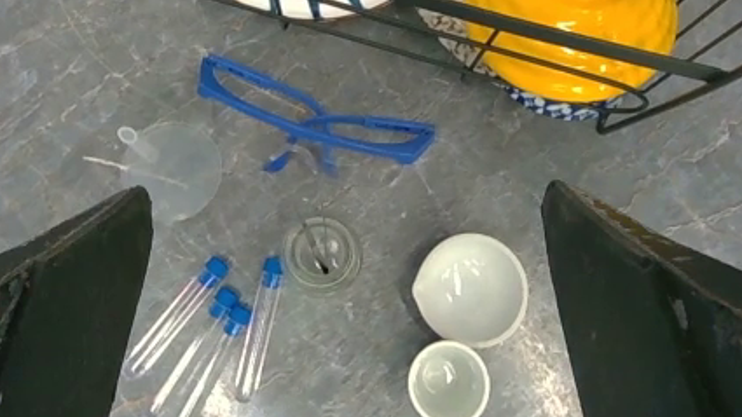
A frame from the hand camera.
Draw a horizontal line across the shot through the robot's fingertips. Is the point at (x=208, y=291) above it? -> no
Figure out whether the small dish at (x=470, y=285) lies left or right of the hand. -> right
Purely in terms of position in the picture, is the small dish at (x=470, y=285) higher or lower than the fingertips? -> lower
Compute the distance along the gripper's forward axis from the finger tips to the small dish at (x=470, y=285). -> 10.1 cm
